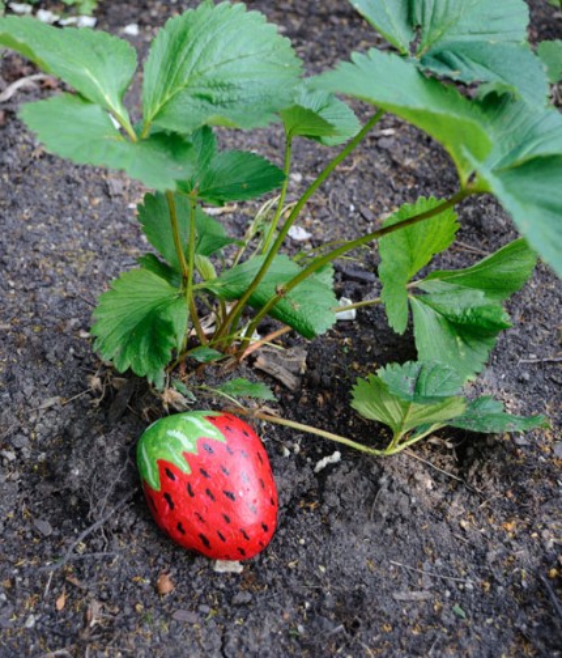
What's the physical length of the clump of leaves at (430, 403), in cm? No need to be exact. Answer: Probably 9 cm.
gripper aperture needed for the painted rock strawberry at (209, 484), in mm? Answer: I'd put it at 61 mm.
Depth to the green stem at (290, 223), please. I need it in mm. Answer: That's 573 mm.
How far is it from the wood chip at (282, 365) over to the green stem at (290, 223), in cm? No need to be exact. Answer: Around 12 cm.
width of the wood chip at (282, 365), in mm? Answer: Something like 17 mm.
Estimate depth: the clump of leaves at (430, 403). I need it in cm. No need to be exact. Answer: 58 cm or so.
